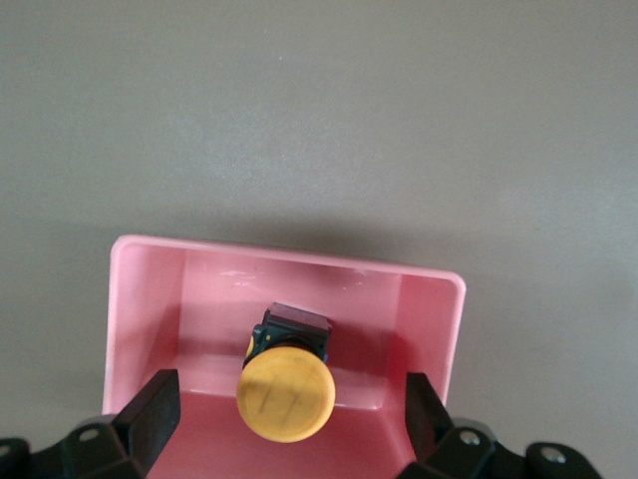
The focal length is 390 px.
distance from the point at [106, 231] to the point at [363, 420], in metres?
0.188 metres.

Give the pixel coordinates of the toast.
Not in view.

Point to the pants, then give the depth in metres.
Not in view.

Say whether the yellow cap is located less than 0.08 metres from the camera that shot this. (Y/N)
N.

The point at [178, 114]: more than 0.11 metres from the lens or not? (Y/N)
Y.

